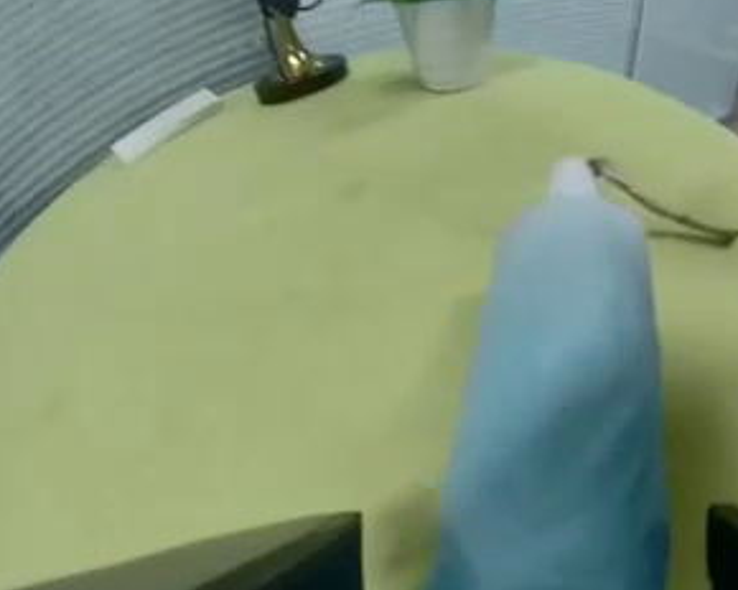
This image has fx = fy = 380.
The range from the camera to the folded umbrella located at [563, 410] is 86 mm.
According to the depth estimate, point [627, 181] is 215 mm from the camera.
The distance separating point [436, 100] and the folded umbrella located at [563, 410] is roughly 374 mm.
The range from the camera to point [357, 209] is 272 mm.
